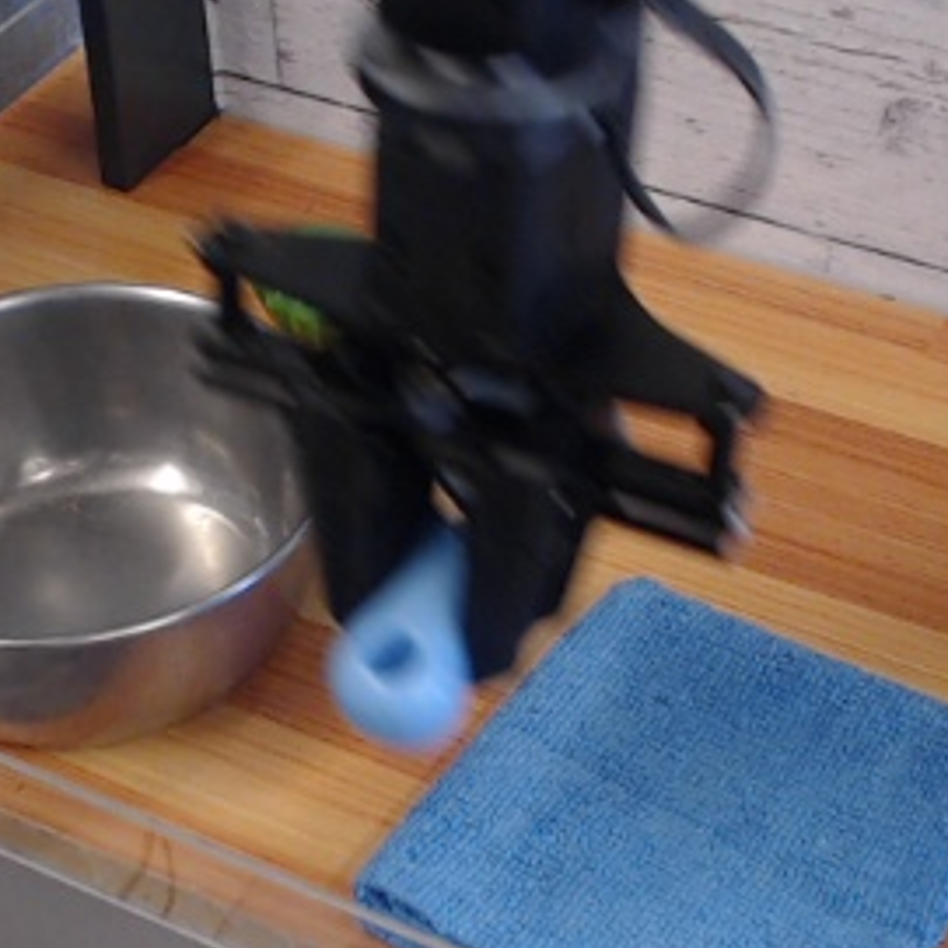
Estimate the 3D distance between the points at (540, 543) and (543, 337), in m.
0.034
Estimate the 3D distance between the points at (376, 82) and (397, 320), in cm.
4.3
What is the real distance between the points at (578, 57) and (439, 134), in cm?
2.4
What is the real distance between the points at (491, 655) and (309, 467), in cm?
4.6
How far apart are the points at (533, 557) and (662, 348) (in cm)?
4.1
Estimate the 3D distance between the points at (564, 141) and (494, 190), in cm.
1.4
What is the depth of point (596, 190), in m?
0.348
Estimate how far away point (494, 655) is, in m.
0.374
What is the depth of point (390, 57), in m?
0.319
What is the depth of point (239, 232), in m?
0.367
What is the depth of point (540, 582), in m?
0.360
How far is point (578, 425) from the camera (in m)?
0.348
